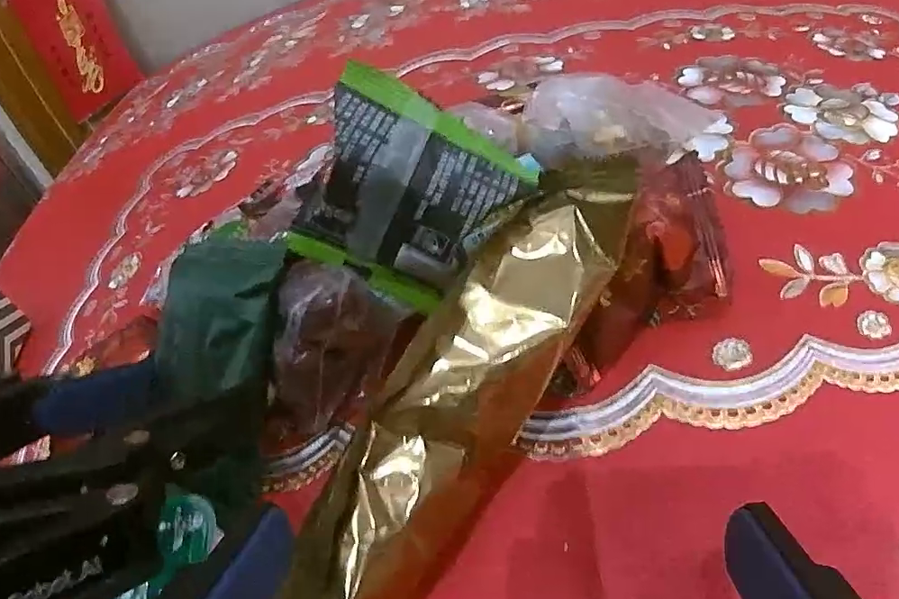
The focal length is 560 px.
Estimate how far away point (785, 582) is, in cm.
8.0
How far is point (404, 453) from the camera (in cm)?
12.4
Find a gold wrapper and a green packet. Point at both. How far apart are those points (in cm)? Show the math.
Gold wrapper: pixel (403, 500), depth ≈ 12.2 cm
Green packet: pixel (413, 191), depth ≈ 13.9 cm
Offset in the image plane ≈ 7.6 cm
Depth offset = 13.9 - 12.2 = 1.7 cm
Distance = sqrt(offset in the image plane^2 + depth offset^2) = sqrt(7.6^2 + 1.7^2) = 7.8 cm
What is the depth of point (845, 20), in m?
0.267
